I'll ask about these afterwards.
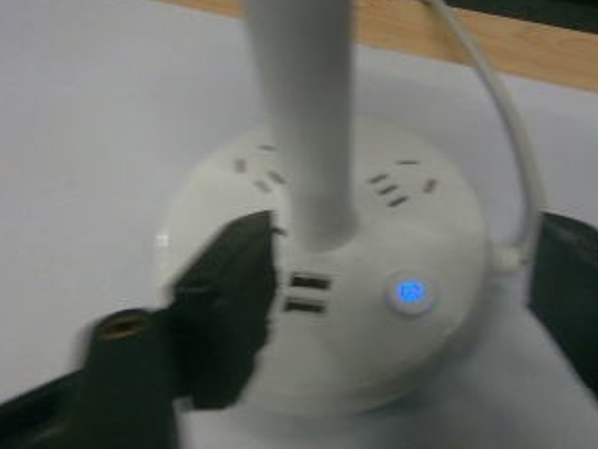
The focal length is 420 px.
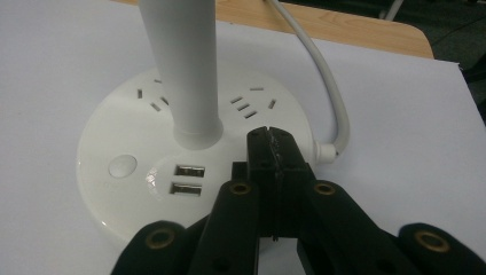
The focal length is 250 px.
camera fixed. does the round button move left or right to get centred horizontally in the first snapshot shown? left
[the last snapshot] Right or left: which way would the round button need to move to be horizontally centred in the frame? right
